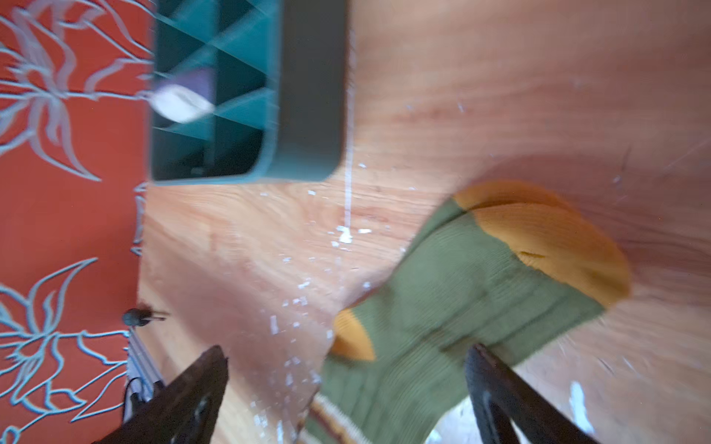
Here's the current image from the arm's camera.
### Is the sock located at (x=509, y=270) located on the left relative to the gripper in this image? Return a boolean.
false

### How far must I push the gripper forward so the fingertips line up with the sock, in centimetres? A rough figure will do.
5 cm

